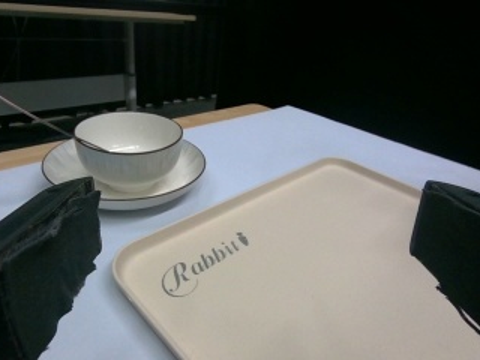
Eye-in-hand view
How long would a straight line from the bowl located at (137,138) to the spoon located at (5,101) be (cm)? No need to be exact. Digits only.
150
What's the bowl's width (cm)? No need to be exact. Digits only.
10
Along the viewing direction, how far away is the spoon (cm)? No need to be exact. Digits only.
152
